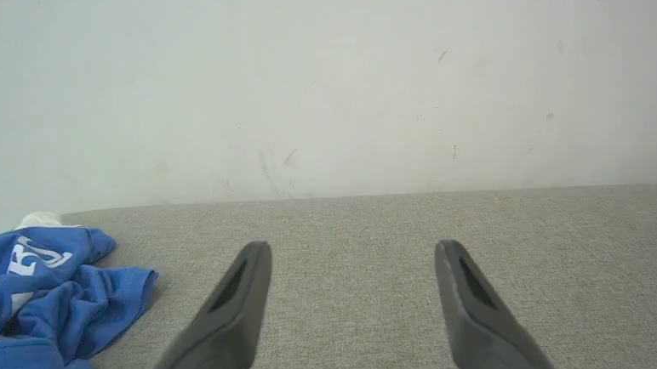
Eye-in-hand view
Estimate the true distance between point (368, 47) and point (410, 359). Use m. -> 0.373
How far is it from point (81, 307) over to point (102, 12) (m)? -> 0.366
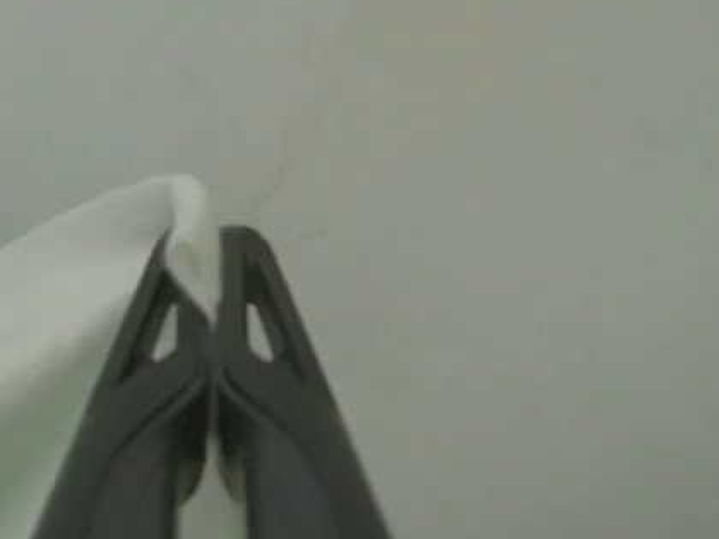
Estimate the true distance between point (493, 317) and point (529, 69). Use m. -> 0.128
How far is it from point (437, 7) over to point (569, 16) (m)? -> 0.060
